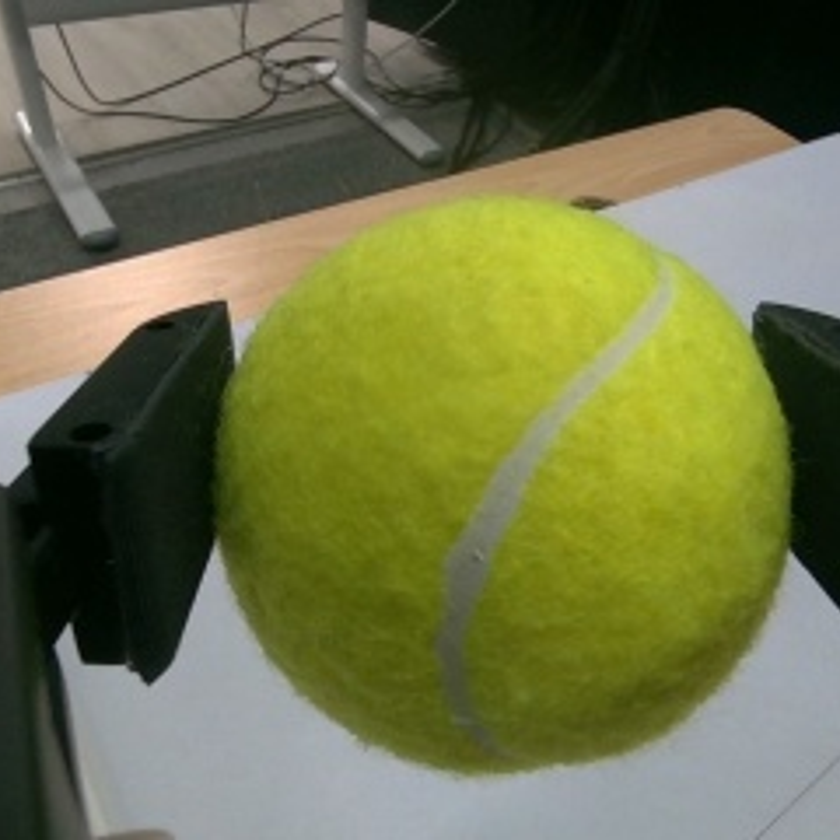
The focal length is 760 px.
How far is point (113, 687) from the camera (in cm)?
24.9
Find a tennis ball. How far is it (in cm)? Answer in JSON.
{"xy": [505, 474], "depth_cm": 7.3}
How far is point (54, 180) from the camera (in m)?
1.574
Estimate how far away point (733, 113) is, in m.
0.671
